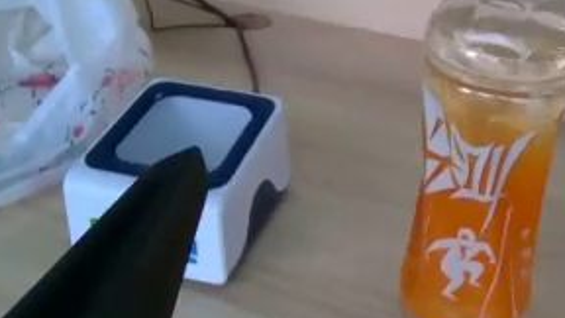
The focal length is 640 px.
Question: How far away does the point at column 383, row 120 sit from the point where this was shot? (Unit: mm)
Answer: 545 millimetres

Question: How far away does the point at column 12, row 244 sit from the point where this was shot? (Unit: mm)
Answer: 433 millimetres

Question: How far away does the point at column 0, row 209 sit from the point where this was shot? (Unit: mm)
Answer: 464 millimetres

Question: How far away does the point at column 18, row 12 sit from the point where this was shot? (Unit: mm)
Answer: 671 millimetres

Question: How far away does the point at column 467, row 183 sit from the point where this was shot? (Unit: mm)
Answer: 272 millimetres

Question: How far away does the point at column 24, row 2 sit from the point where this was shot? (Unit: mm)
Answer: 664 millimetres

